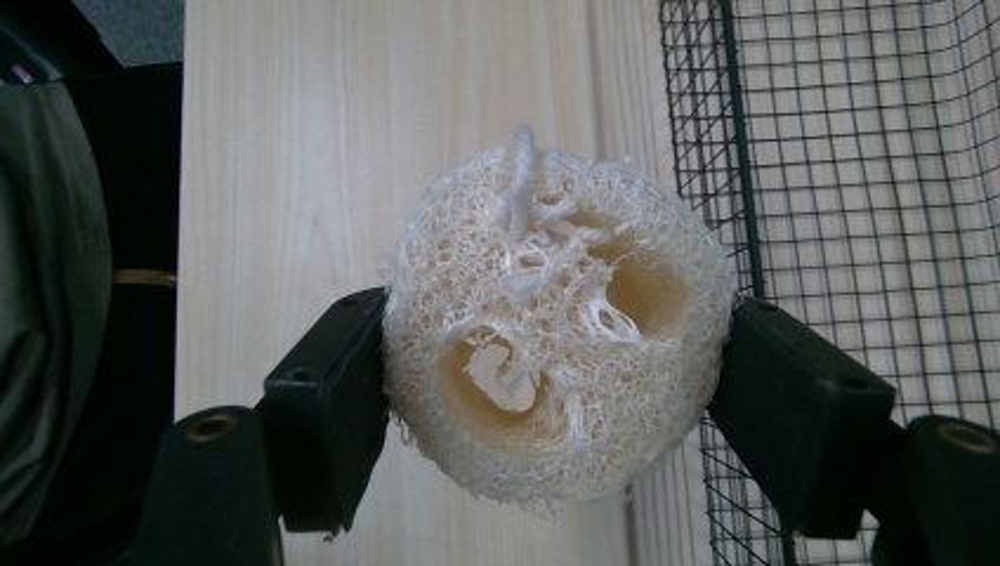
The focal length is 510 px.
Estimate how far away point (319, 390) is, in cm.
6.4
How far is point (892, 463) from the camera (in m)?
0.063
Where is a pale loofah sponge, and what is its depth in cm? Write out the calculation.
Location: (560, 298)
Edge pixels: (495, 499), (607, 163)
Apparent size = √((607 − 495)² + (499 − 163)²) = 354 px
Actual size ≈ 5.0 cm
Depth = focal length × actual size ÷ apparent size = 510 × 5.0 ÷ 354 = 7.2 cm
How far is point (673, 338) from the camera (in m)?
0.071
